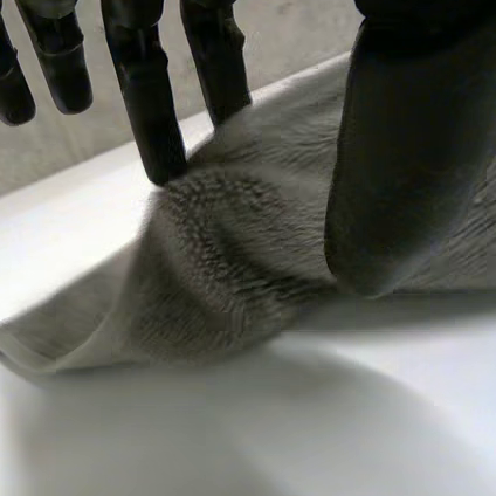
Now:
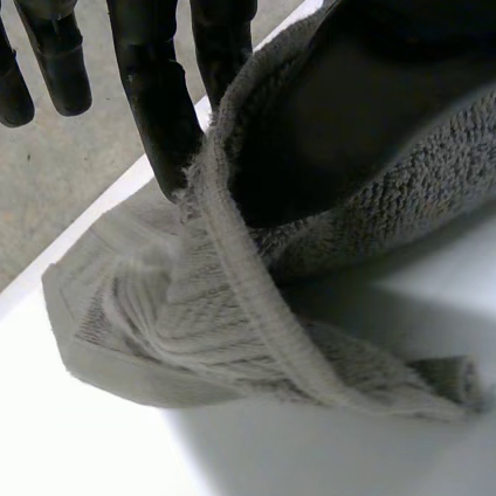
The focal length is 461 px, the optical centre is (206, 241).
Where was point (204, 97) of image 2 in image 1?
[102, 154]
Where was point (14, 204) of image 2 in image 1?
out of view
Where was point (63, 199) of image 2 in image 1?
out of view
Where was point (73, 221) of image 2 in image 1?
out of view
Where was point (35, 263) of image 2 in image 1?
out of view
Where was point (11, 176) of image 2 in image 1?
out of view
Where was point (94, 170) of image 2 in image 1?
out of view
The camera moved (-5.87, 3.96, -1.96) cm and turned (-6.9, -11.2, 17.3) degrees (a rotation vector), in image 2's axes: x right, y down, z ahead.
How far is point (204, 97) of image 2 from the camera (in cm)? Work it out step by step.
Same point in image 1: (102, 154)
Lens distortion: small
Corrected for the turn = (102, 154) rotated by (6.9, 11.2, -17.3) degrees = (162, 121)
Disparity in x = 162 - 204 = -42 px
Pixels from centre = 162 - 206 = -44 px
Depth = (focal length × move right - pixels from centre × move ahead) / disparity = (461 × (-5.87) - (-44) × (-1.96)) / (-42) = (-2706.07 - 86.24) / (-42) = -2792.31 / (-42) = 66.5 cm
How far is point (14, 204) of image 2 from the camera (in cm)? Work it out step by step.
Same point in image 1: out of view, so can't triangulate
Depth ≈ 59.8 cm
